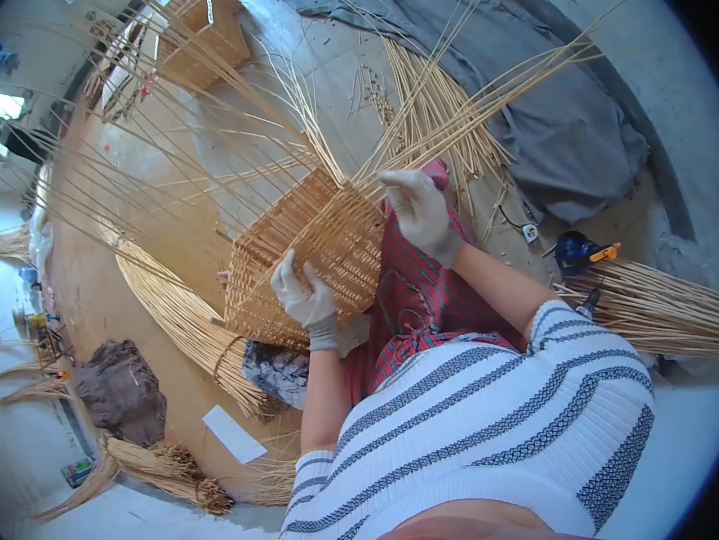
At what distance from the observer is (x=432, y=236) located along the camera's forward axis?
15.66 inches

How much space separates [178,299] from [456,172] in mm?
1214

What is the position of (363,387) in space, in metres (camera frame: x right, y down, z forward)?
(0.013, 0.257, 0.572)

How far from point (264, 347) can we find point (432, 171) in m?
0.627

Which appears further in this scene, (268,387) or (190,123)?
(190,123)

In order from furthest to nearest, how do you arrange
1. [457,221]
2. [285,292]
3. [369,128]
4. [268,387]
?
[369,128] > [268,387] > [457,221] > [285,292]

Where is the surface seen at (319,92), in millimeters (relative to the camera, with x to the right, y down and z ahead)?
(-145, -711, 936)

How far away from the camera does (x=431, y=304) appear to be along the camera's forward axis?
20.15 inches

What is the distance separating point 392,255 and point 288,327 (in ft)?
1.007

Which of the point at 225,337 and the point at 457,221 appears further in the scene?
the point at 225,337

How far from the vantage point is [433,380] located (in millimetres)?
277

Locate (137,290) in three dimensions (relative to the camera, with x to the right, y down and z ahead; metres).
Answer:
(-1.101, 0.105, 1.051)

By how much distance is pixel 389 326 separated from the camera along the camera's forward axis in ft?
2.175

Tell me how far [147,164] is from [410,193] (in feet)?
5.219

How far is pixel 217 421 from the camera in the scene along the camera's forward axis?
3.708 feet

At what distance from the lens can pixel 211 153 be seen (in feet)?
3.717

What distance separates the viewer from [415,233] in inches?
15.94

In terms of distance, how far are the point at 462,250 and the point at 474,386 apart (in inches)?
8.95

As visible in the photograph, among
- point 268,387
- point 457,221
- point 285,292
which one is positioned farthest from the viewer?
point 268,387

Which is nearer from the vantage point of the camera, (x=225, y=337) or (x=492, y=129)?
(x=492, y=129)

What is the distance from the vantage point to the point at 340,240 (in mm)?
545

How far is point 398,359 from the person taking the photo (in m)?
0.492

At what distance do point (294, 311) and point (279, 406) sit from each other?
0.693 metres
